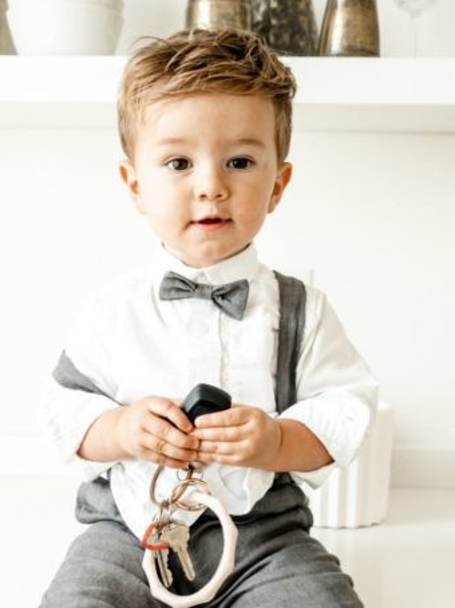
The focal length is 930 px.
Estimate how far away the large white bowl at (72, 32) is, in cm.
109.7
